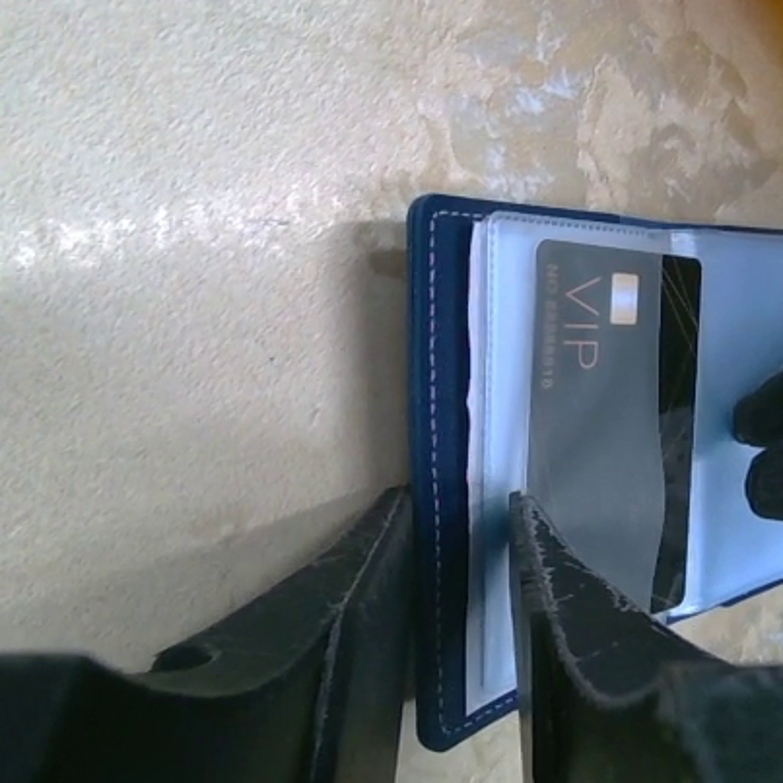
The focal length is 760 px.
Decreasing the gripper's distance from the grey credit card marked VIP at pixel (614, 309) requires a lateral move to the right.
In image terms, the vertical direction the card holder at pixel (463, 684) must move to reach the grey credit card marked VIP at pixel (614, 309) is up.
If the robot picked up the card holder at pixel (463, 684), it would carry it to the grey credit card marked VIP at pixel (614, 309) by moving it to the right in the frame.
